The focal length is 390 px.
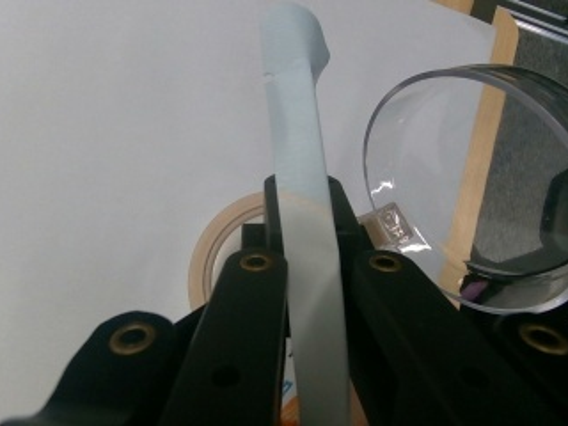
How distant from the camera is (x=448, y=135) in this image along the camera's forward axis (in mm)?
297

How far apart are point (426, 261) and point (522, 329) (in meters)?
0.090

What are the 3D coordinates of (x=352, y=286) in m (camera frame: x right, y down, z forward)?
(0.014, 0.015, 0.080)

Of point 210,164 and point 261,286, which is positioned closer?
point 261,286

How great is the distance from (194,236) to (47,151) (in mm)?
116

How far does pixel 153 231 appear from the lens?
9.97 inches

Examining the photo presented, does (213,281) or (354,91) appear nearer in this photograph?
(213,281)

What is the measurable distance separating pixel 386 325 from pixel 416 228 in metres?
0.100

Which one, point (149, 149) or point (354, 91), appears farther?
point (354, 91)

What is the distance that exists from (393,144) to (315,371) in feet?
0.308

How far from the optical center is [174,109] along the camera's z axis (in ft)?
0.892

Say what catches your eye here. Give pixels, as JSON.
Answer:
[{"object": "clear round dish", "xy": [499, 178]}, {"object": "pale blue strip", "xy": [297, 107]}, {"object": "beige ring", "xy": [215, 242]}]

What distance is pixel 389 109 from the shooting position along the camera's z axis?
0.129 m

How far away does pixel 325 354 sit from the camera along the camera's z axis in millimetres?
79

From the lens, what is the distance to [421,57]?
0.307 m

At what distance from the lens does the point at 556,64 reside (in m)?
1.098

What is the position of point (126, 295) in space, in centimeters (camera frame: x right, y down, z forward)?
(-10.1, 5.3, 24.4)

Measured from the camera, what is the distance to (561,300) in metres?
0.092
